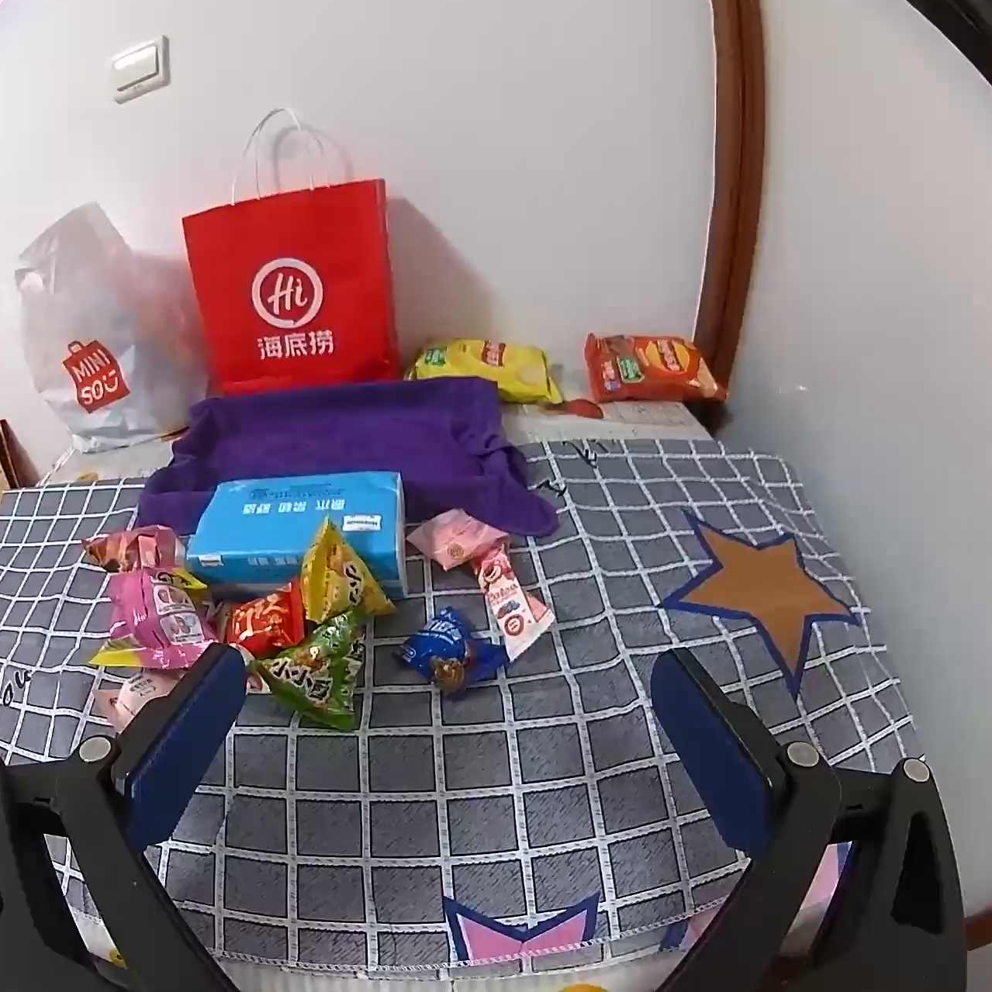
Operator: Claim one: the blue tissue pack sits left of the blue cookie packet at (x=446, y=650). Claim two: the blue tissue pack sits right of the blue cookie packet at (x=446, y=650). Which claim is false, the first claim or the second claim?
Robot: the second claim
Operator: A point further along the ray from the blue cookie packet at (x=446, y=650) past the blue tissue pack lies on which side of the blue tissue pack, right or left?
Robot: left
